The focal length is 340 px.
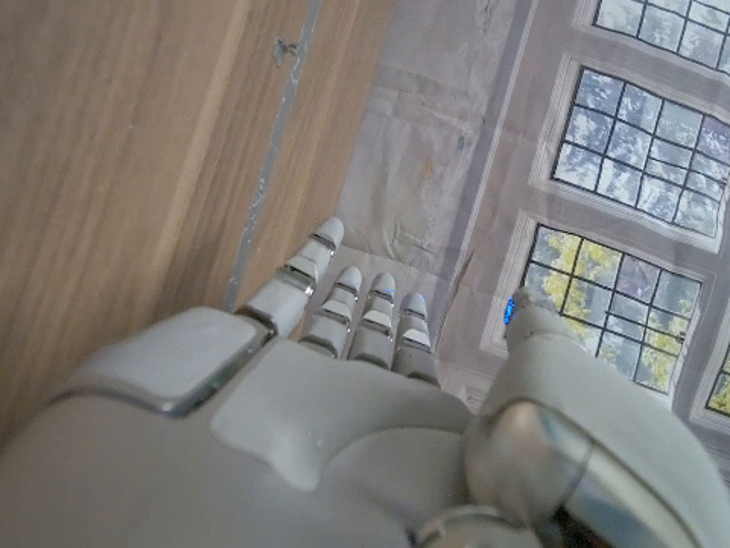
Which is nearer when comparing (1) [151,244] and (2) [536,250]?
(1) [151,244]

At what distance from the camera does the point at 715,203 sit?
47.9 centimetres

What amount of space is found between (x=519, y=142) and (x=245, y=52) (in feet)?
1.401

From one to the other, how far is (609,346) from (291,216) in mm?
474

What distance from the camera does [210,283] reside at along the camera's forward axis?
0.719 ft

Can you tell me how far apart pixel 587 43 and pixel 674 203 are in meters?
0.259

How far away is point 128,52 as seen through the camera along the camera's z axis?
0.127 meters

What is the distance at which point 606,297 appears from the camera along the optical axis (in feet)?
1.547

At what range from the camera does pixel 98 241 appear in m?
0.135

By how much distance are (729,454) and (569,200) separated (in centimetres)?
44.1

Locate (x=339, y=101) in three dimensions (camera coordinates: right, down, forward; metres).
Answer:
(-0.026, -0.177, 0.387)

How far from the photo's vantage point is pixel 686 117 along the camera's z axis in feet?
1.594

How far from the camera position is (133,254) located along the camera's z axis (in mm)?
153

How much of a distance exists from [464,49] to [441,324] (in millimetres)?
389

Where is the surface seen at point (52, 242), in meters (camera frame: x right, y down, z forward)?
(-0.100, -0.009, 0.119)

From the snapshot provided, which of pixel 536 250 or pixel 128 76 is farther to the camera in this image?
pixel 536 250

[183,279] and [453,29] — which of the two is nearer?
[183,279]

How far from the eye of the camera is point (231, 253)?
23.6cm

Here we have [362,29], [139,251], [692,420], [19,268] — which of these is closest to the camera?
[19,268]

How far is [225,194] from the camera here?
211 mm

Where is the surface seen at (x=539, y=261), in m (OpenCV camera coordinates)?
(0.257, -0.017, 0.478)

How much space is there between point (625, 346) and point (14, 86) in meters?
0.622

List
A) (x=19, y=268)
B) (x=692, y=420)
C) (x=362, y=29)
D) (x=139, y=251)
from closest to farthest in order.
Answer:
(x=19, y=268), (x=139, y=251), (x=362, y=29), (x=692, y=420)
